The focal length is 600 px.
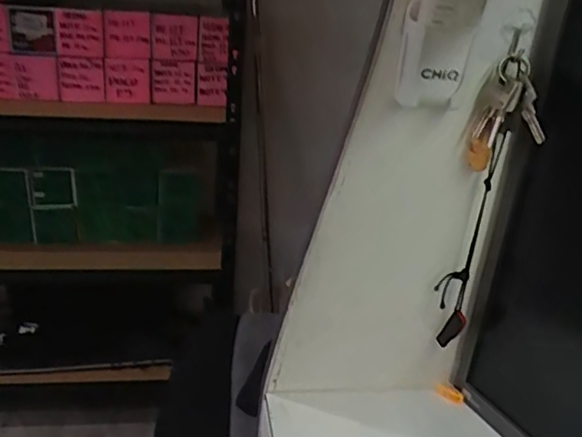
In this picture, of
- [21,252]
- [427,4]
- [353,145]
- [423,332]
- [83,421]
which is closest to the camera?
[427,4]

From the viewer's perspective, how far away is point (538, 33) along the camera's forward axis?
48.2 cm

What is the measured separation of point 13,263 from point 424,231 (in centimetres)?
105.9

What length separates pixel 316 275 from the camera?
21.79 inches

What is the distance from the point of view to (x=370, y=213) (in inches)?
21.21

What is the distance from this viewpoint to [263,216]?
141.4cm

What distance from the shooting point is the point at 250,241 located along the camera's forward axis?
1416mm

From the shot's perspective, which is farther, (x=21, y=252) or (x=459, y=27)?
(x=21, y=252)

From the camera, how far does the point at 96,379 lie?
1455 millimetres

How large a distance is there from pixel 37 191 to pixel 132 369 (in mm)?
488

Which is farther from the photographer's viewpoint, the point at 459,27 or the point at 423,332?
the point at 423,332

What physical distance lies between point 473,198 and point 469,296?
9.4 centimetres

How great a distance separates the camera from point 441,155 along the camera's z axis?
522 millimetres

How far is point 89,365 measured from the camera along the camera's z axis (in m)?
1.456

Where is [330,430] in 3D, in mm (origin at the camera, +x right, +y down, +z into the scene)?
(41, 218, 616)

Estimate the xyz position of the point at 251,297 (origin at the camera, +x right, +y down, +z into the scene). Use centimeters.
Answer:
(-10.0, 20.2, 151.5)

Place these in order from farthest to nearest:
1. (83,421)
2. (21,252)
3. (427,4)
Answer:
1. (83,421)
2. (21,252)
3. (427,4)

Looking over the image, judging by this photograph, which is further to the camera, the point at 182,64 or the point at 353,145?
the point at 182,64

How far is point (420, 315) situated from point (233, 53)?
0.766 m

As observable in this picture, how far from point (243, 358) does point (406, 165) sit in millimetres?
623

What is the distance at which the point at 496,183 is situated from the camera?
20.50 inches

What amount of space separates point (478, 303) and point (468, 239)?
67 mm

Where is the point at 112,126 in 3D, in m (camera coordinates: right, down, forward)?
(-0.386, -0.198, 1.281)
